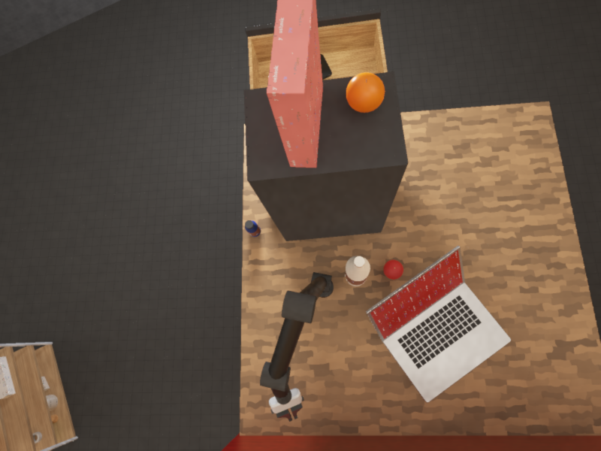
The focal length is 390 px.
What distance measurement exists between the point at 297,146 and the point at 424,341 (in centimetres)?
87.4

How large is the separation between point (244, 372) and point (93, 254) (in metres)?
1.457

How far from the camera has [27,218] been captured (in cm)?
244.2

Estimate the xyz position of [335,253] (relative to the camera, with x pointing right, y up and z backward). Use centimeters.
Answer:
(12.8, -10.3, -143.7)

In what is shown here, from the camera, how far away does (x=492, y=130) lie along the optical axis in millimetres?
1496

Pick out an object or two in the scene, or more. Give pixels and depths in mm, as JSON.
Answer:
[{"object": "box", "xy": [297, 80], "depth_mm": 604}, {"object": "laptop", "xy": [437, 327], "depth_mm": 1324}, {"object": "bottle", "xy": [357, 270], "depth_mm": 1181}]

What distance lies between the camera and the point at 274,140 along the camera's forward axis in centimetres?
89.8

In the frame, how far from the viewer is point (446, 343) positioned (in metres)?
1.308

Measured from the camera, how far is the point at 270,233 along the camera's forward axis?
148.3 cm

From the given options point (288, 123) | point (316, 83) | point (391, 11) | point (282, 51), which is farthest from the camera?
point (391, 11)

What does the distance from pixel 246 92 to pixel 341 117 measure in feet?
0.778

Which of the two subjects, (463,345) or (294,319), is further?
(463,345)

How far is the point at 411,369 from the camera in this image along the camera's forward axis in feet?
4.264

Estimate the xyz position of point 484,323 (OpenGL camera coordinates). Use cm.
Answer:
(61.3, -32.7, -131.3)

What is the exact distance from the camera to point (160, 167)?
2437 mm

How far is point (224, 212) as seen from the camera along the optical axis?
231.6 cm

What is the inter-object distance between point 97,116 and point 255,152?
215.9 cm

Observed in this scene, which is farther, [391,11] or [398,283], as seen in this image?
[391,11]
